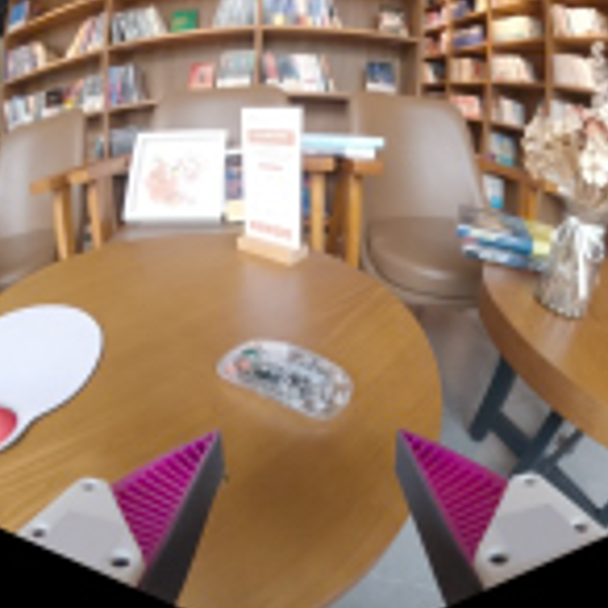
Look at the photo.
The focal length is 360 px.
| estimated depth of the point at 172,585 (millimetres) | 72 |
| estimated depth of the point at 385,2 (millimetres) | 1621 |
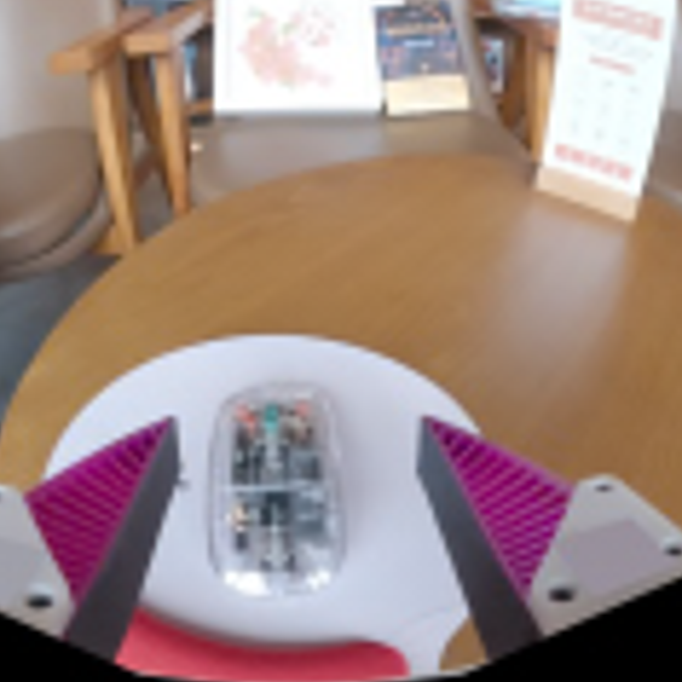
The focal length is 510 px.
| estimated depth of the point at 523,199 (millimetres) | 436 |
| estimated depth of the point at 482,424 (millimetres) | 273 |
